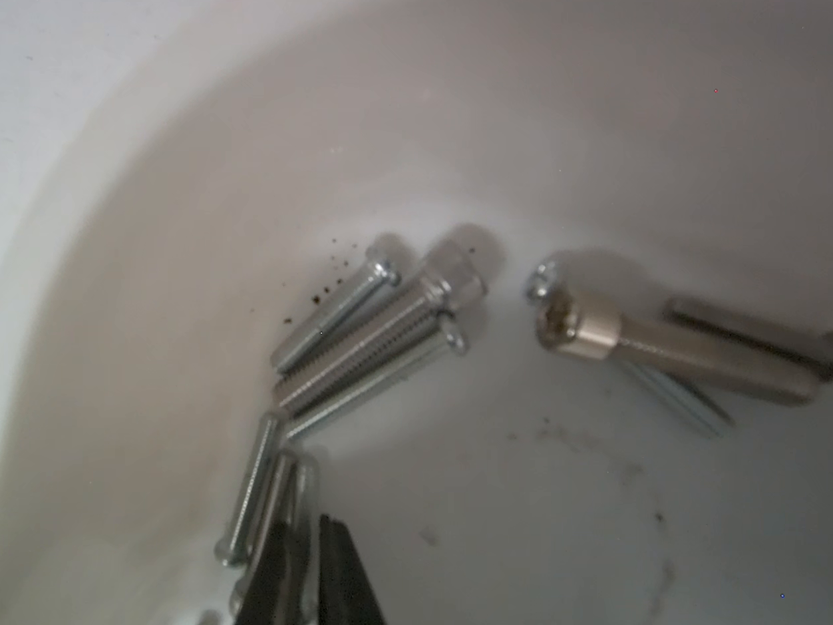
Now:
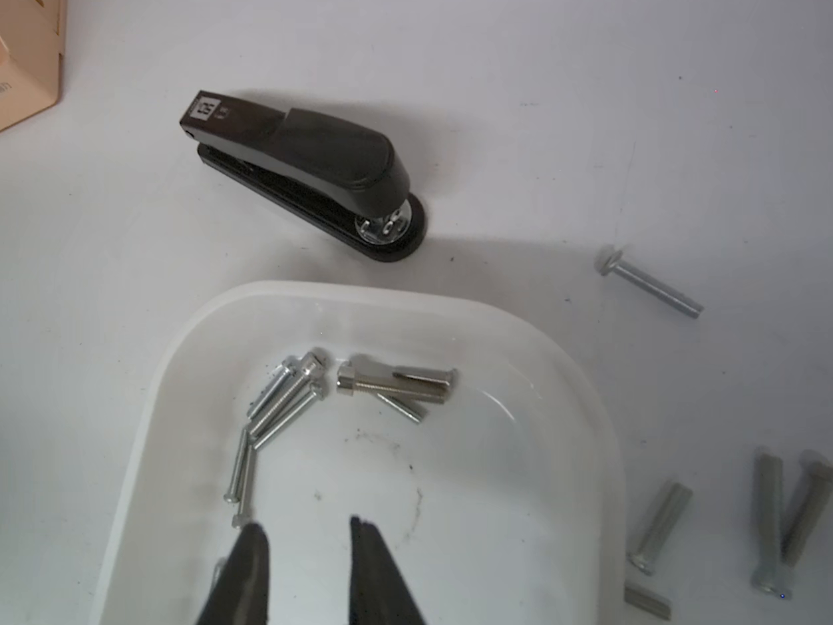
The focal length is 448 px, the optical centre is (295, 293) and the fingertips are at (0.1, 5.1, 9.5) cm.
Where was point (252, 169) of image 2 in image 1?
out of view
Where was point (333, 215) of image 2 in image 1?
out of view
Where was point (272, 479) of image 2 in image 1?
[329, 492]
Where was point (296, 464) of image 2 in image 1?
[387, 470]
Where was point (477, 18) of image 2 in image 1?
out of view
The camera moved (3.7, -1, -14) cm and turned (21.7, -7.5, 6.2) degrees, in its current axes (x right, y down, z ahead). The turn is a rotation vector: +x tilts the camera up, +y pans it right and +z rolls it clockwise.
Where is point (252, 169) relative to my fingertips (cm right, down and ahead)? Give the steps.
Match in image 1: out of view, so can't triangulate
Depth by eye ≈ 25.9 cm
Right of the camera ≈ -2.5 cm
Down from the camera ≈ -6.7 cm
From the fingertips = (right, down, depth) - fingertips = (-2.5, -6.7, 25.9) - (0.1, 5.1, 9.5) = (-2.6, -11.8, 16.4) cm
Would closing now pinch that exact spot? no
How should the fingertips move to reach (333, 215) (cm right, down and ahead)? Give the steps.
Match in image 1: out of view, so can't triangulate
Depth by eye ≈ 24.0 cm
Right of the camera ≈ 2.1 cm
Down from the camera ≈ -3.9 cm
From the fingertips = (right, down, depth) - fingertips = (2.1, -3.9, 24.0) - (0.1, 5.1, 9.5) = (2.0, -9.0, 14.5) cm
Would closing now pinch that exact spot? no
